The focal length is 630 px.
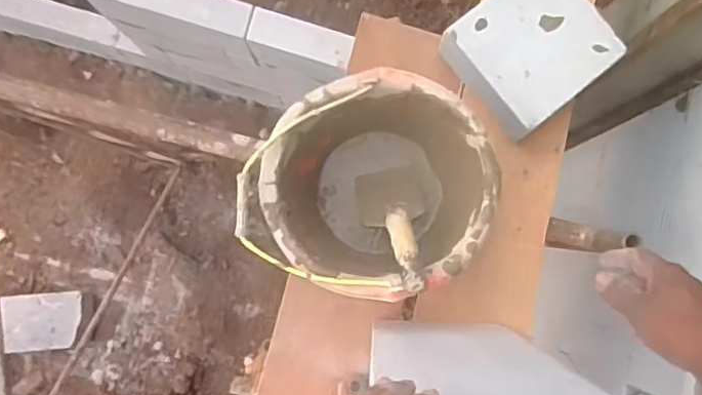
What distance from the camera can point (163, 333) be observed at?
2740 millimetres

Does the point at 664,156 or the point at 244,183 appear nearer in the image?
the point at 244,183

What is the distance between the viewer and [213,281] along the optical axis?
275.2cm

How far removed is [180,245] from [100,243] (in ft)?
1.025

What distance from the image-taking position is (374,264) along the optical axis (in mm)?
982

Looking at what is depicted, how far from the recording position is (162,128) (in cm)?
112.1

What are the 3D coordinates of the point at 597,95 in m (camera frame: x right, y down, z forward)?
(0.605, -0.248, 1.490)

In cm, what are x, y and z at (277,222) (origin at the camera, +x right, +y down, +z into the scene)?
(-9.0, 3.2, 82.9)

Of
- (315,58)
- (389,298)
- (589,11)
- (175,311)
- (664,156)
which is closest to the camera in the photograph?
(389,298)

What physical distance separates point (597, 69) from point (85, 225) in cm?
237.2

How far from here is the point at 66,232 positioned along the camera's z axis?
9.046 ft

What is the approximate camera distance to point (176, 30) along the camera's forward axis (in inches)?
85.57

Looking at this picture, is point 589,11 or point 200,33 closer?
point 589,11

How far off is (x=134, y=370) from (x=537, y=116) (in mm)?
2313

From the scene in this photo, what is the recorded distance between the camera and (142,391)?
2.739 meters

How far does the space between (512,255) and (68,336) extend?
7.348 ft

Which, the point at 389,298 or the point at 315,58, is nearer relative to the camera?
the point at 389,298

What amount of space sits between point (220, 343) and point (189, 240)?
0.456m

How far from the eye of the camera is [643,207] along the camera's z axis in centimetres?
132.5

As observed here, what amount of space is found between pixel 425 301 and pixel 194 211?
200.8 centimetres

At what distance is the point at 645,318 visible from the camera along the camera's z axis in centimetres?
46.7

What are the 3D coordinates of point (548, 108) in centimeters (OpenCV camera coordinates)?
(29.8, -13.4, 92.5)

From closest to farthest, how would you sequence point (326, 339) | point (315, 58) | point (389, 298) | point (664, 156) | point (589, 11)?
point (389, 298)
point (589, 11)
point (326, 339)
point (664, 156)
point (315, 58)
